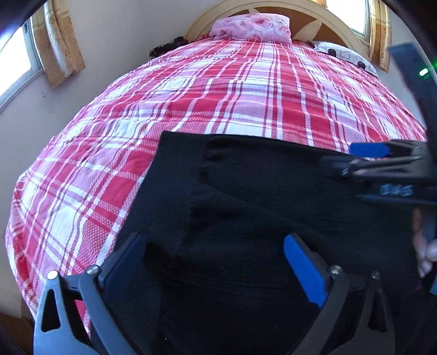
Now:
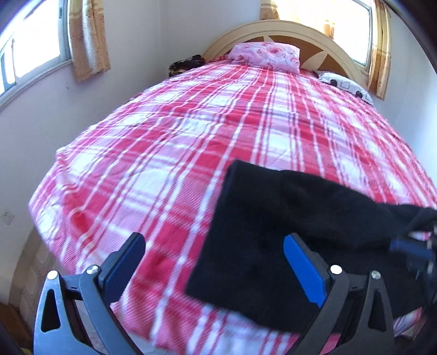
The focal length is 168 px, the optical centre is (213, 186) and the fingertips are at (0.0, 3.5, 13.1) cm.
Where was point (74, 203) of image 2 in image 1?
[18, 247]
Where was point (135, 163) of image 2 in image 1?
[56, 197]
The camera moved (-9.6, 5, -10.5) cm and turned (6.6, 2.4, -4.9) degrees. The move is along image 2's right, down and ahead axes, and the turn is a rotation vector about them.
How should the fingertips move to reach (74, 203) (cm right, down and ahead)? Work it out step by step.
In image 1: (18, 247)
Lens distortion: too large to triangulate
Depth ≈ 18.0 cm
Right of the camera ≈ -20.3 cm
Down from the camera ≈ 2.5 cm
From the fingertips = (right, down, depth) − fingertips = (-20.3, 2.5, 18.0) − (0.0, 3.5, 13.1) = (-20.3, -1.0, 4.9) cm
Between the fingers? no
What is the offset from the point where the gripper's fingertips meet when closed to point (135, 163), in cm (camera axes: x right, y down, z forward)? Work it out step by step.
In image 1: (56, 197)
Lens distortion: too large to triangulate
Depth ≈ 24.5 cm
Right of the camera ≈ -12.4 cm
Down from the camera ≈ -3.7 cm
From the fingertips = (right, down, depth) − fingertips = (-12.4, -3.7, 24.5) − (0.0, 3.5, 13.1) = (-12.4, -7.2, 11.4) cm
Between the fingers? no
